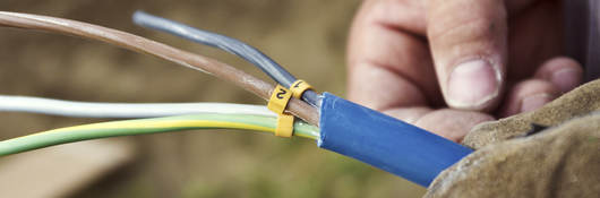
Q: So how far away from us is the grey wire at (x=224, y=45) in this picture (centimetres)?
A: 18.5
